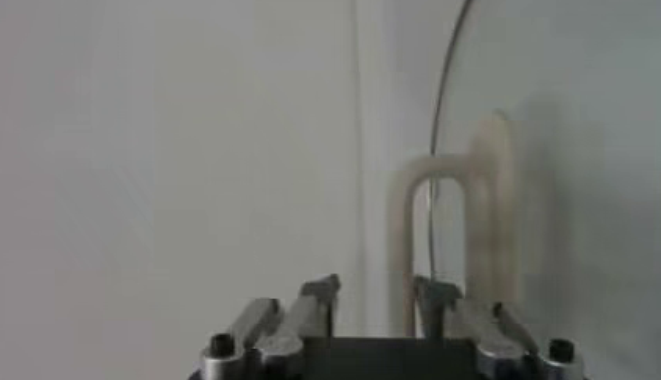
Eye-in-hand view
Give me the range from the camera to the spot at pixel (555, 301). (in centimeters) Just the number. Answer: 22.2
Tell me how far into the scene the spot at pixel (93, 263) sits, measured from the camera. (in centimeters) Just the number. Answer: 57.3
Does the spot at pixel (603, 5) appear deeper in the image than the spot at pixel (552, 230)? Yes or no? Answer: no
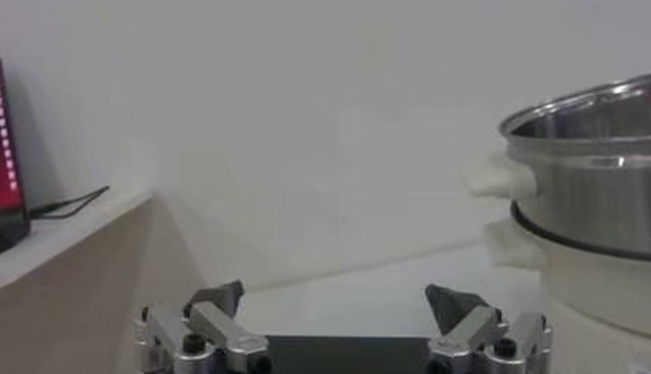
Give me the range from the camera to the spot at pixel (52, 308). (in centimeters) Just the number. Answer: 80.5
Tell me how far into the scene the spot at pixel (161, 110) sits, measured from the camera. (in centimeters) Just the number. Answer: 72.0
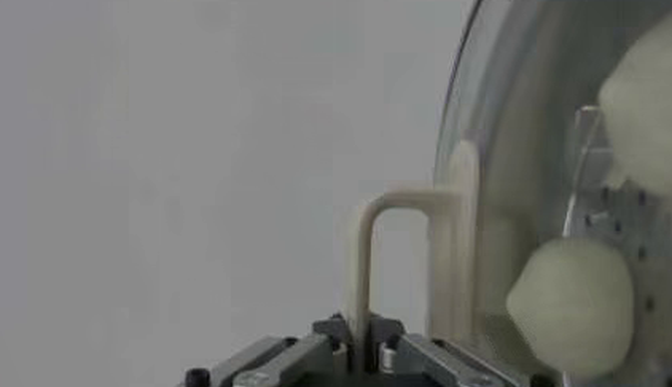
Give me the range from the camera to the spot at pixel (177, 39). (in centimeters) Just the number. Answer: 49.9
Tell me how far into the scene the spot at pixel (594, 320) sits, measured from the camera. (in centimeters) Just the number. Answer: 25.0
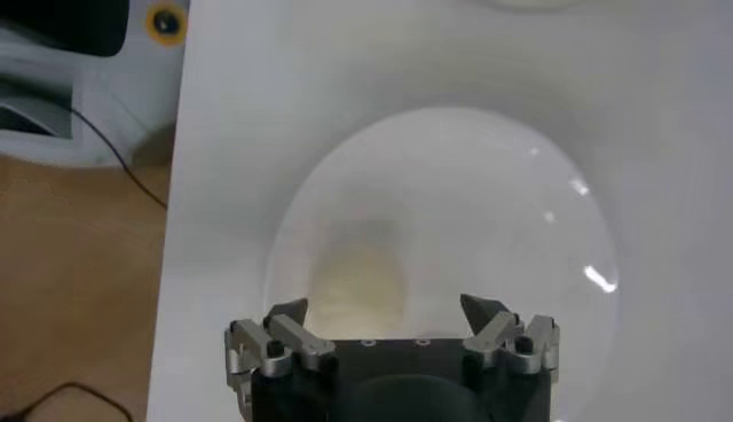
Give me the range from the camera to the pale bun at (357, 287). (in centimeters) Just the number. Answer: 31.6
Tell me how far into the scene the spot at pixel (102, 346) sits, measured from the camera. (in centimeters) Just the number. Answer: 97.6
